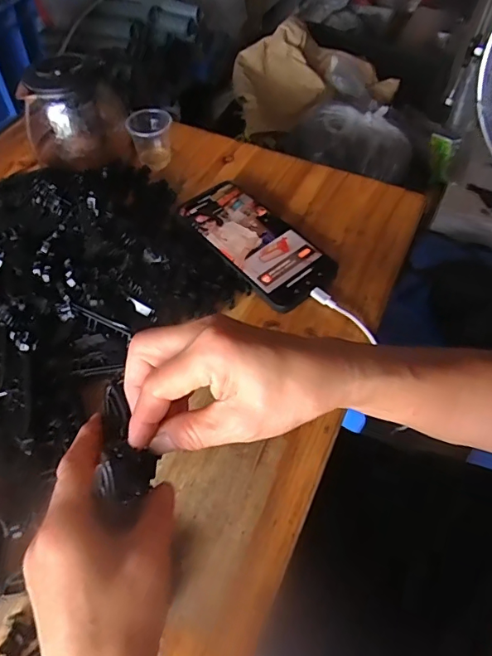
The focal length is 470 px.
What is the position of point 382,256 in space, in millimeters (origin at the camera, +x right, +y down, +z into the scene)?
(134, -71, 461)

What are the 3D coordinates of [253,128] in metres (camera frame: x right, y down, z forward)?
(0.014, -0.402, 0.914)

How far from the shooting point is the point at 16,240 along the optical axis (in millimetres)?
408

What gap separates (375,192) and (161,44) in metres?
0.694

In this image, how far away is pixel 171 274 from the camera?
0.418 metres

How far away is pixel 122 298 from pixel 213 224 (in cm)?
12.6

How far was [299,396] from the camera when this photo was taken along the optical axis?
24.7cm

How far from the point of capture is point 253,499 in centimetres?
33.1

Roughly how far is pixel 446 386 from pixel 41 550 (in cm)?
23.8

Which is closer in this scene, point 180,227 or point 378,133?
point 180,227

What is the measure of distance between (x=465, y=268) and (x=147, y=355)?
0.580 m

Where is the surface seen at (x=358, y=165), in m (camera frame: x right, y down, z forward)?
(0.201, -0.291, 0.821)

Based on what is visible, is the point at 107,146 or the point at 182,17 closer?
the point at 107,146

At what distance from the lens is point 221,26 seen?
1.205 metres

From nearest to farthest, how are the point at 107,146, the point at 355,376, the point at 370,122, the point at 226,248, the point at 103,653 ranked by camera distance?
the point at 103,653 → the point at 355,376 → the point at 226,248 → the point at 107,146 → the point at 370,122

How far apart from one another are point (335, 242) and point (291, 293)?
3.33 inches

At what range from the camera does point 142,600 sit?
215 mm

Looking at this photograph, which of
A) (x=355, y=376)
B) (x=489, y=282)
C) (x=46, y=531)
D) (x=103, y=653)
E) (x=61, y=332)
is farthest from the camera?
(x=489, y=282)

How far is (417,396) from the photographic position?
290 millimetres

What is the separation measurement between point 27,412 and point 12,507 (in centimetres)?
6.1

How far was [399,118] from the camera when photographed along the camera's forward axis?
93.1 centimetres

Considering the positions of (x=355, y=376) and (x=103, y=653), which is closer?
(x=103, y=653)

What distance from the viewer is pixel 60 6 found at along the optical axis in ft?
3.098
